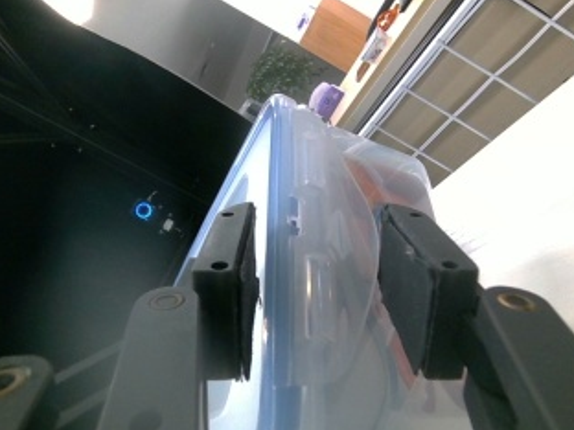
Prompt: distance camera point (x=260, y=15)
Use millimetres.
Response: 4436 mm.

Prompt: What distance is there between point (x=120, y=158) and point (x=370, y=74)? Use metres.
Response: Looks like 0.935 m.

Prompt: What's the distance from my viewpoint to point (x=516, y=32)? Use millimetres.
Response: About 1115 mm from the camera.

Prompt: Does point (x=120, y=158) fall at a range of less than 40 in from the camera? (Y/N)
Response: N.

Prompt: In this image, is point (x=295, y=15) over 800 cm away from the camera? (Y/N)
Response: N.

